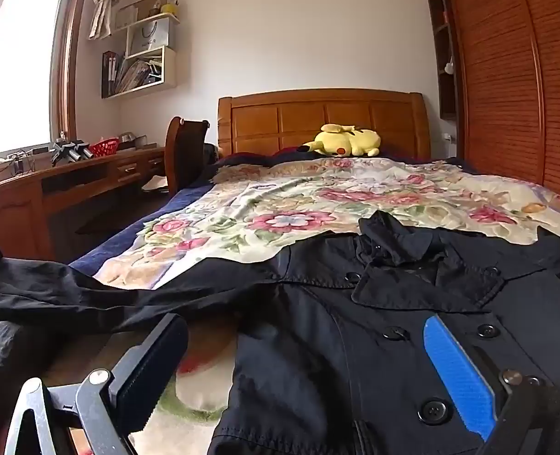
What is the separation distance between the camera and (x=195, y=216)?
2.612 feet

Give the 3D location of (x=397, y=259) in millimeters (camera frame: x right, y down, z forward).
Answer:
(177, 47, 399)

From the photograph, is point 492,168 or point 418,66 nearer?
point 492,168

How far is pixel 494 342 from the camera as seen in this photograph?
202 millimetres

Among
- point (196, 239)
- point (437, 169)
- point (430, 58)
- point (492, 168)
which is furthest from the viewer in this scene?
point (430, 58)

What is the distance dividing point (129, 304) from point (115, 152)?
1680 millimetres

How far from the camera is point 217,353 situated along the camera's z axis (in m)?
0.262

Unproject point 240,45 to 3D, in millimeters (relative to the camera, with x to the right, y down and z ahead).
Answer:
(-310, -1302, 1718)

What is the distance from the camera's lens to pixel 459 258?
1.226 feet

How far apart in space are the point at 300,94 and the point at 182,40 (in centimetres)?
102.9

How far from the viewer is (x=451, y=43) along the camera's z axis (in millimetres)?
1248

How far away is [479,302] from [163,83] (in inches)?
81.22

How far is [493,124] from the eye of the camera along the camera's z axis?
110.4 cm

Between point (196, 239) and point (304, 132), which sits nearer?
point (196, 239)

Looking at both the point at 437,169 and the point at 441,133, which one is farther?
the point at 441,133

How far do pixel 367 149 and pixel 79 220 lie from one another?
5.227ft

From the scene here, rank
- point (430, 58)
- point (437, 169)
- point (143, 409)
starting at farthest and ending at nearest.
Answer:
point (430, 58) > point (437, 169) > point (143, 409)

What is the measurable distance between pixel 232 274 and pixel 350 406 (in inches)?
8.94

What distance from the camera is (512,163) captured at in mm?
996

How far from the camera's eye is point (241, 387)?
19.2 cm

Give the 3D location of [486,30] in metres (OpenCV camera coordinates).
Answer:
(1.063, -1.092, 0.925)

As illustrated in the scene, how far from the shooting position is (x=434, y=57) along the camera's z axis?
162.4 cm

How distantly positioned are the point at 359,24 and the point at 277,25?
23.23 inches
